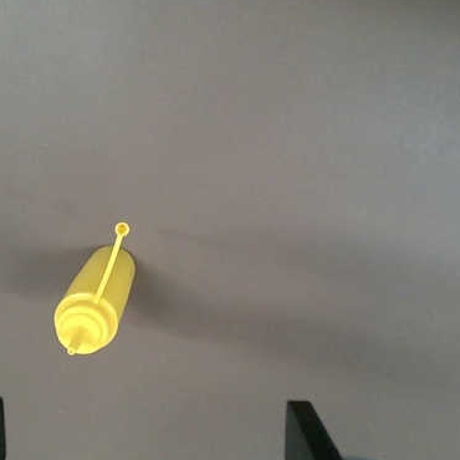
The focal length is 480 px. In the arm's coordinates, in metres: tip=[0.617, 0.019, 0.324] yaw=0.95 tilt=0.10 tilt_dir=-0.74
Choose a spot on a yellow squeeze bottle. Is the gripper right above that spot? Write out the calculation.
Yellow squeeze bottle: at (87, 315)
Spot straight below the gripper: (170, 227)
Error right in the picture ≈ -0.056 m
Error up in the picture ≈ -0.033 m
Picture right, in the arm's axes = (cos(yaw), sin(yaw)) = (cos(0.95), sin(0.95)) = (0.582, 0.813)
Picture up, in the arm's axes = (-sin(yaw), cos(yaw)) = (-0.813, 0.582)
Move = error right · picture right + error up · picture up = -0.056 · (0.582, 0.813) + (-0.033) · (-0.813, 0.582) = (-0.006, -0.065) m
Target = tip + move = (0.617, 0.019) + (-0.006, -0.065) = (0.611, -0.046) m
Distance to move = √((-0.006)² + (-0.065)²) = 0.065 m
Lined up (within 0.02 m)? 0.065 ≥ 0.02, so no
